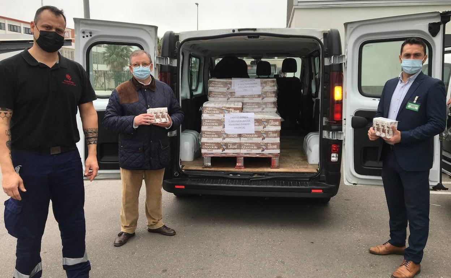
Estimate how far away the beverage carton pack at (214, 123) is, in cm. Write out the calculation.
Opposite edges: (201, 122), (224, 122)
Real size ~ 27.7 cm
Size in the image = 224 - 201 = 23 px
Focal length ~ 360 px
Distance from the camera = focal length * real size / size in the image = 360 * 27.7 / 23 = 433.6 cm
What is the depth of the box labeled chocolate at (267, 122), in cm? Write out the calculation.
Opposite edges: (254, 120), (281, 121)
Real size ~ 32.2 cm
Size in the image = sqrt((281 - 254)**2 + (121 - 120)**2) = 27 px
Distance from the camera = focal length * real size / size in the image = 360 * 32.2 / 27 = 429.3 cm
